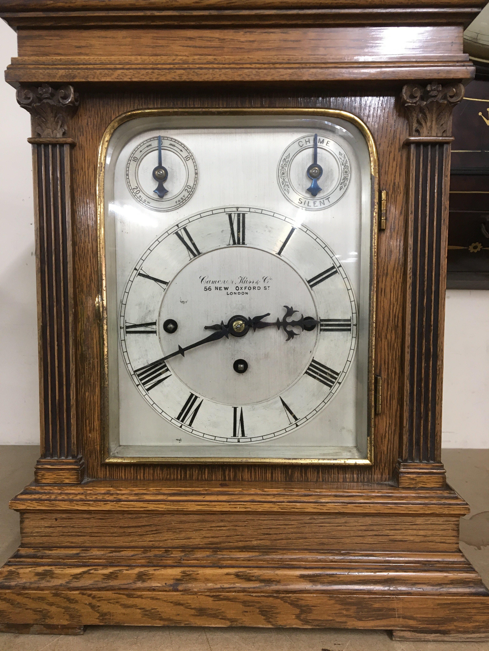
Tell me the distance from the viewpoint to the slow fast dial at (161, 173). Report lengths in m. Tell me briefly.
I'd estimate 0.494 meters.

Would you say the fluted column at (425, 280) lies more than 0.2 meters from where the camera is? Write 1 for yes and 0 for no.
1

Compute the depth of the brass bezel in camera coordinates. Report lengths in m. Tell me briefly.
I'd estimate 0.489 meters.

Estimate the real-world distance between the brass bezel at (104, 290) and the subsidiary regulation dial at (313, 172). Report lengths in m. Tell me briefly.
Estimated: 0.185 meters.

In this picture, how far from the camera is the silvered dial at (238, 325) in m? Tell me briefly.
It's 0.493 meters away.

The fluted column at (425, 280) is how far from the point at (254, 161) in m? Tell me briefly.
Roughly 0.158 meters.

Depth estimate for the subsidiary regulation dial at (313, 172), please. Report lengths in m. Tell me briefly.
It's about 0.492 meters away.

